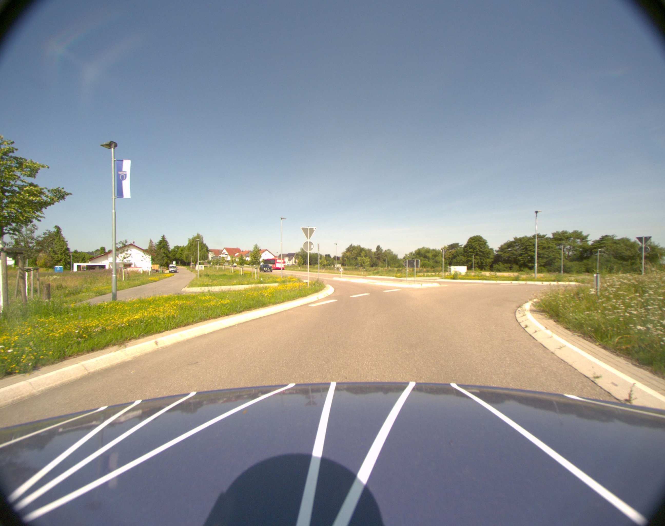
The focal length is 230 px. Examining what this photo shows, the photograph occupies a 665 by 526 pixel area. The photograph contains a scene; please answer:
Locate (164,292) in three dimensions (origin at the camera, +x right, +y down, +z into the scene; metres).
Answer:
(-11.50, 1.84, 15.87)

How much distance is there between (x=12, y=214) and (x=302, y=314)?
7.06 meters

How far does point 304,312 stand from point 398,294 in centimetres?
610

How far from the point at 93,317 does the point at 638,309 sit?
12.8 metres

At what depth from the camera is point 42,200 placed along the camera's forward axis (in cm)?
592

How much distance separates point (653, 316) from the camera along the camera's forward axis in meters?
4.42

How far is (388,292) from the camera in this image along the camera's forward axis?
13.5 meters

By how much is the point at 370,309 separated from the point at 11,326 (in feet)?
29.3

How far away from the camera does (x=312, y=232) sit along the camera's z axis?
1300cm

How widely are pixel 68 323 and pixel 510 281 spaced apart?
2515 cm

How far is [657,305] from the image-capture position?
482 cm

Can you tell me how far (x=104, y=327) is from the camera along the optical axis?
212 inches

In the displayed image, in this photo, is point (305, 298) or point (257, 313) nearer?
point (257, 313)

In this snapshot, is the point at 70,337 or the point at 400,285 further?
the point at 400,285

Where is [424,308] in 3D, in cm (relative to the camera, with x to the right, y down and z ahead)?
(326, 154, 841)

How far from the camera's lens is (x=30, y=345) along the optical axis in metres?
4.00

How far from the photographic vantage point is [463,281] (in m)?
21.0

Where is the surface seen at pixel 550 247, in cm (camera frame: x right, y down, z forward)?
(6379, -534, 6888)

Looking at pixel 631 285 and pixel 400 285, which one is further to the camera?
pixel 400 285

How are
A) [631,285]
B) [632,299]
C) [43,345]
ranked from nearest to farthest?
[43,345] → [632,299] → [631,285]

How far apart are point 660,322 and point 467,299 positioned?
21.0ft

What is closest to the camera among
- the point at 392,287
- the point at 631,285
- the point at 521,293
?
the point at 631,285

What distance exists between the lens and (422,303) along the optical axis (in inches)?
369
